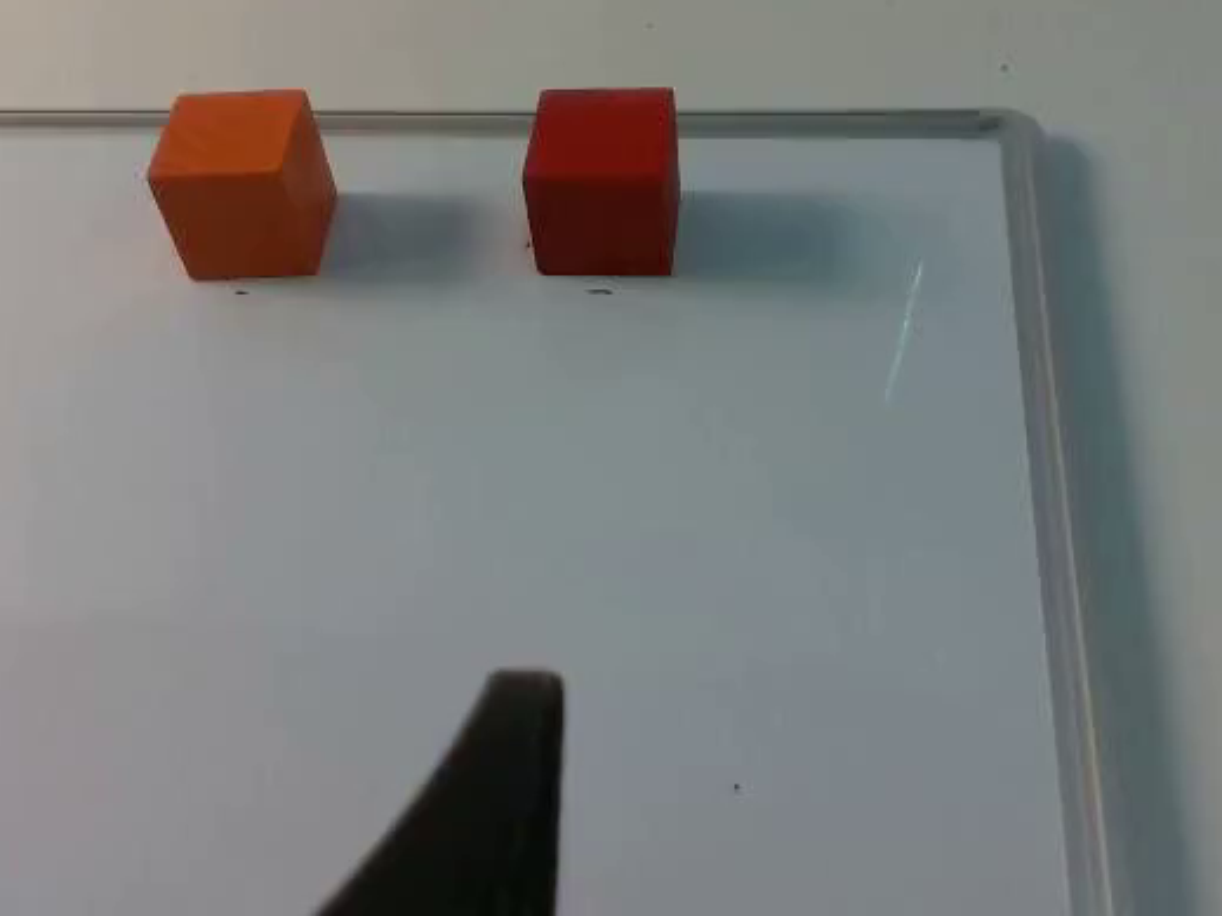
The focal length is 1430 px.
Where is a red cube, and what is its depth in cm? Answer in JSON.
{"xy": [603, 149], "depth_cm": 49.8}
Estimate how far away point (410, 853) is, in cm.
8.6
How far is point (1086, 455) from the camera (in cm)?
46.2
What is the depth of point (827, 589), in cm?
43.3
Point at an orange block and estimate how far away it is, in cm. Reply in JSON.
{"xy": [241, 184], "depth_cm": 50.8}
